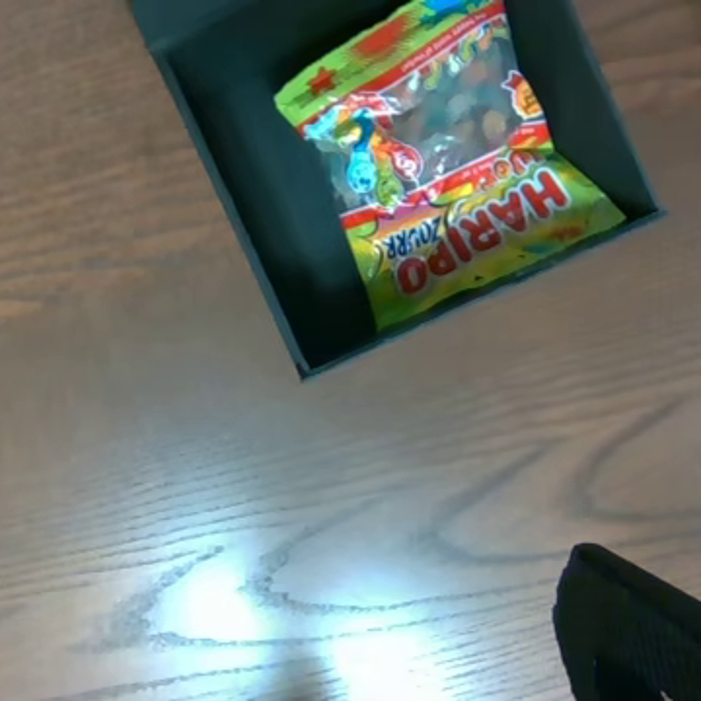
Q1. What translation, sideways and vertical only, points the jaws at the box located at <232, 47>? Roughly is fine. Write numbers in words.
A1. two centimetres left, seven centimetres up

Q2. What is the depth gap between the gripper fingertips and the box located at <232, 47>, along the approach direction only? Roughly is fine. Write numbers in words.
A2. thirty centimetres

